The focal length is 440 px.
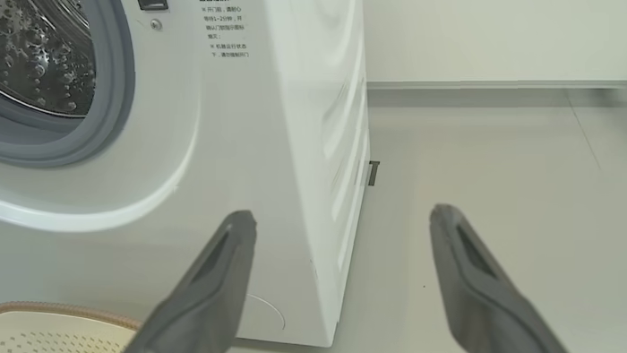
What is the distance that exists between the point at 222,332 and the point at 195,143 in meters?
0.306

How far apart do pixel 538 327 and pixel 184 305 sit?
6.2 cm

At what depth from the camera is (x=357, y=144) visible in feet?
2.262

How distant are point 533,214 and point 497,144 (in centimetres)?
20.2

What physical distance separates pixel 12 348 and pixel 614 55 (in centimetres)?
111.1

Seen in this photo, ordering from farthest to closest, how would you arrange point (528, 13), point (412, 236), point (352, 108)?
point (528, 13) > point (412, 236) > point (352, 108)

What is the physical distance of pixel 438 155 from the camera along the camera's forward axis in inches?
34.56

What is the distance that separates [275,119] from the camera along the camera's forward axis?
1.127 ft

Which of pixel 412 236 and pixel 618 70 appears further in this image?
pixel 618 70

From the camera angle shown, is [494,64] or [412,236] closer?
[412,236]

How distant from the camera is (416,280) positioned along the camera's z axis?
2.123 feet

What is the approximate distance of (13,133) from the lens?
468 millimetres

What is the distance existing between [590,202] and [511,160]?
0.161m

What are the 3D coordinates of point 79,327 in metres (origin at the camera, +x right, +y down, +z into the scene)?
(-0.263, 0.170, 0.522)

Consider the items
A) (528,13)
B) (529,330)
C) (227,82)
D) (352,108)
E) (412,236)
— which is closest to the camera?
(529,330)

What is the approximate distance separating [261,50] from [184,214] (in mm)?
200

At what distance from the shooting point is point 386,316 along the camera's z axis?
1.993 feet

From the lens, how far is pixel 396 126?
979 millimetres

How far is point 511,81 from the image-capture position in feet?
3.048

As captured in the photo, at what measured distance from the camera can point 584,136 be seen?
2.825ft

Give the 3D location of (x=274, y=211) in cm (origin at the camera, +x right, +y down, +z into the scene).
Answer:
(-3.5, 3.2, 41.1)

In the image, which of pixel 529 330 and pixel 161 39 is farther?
pixel 161 39

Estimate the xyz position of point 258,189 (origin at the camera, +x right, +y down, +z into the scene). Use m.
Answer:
(-0.048, 0.011, 0.396)
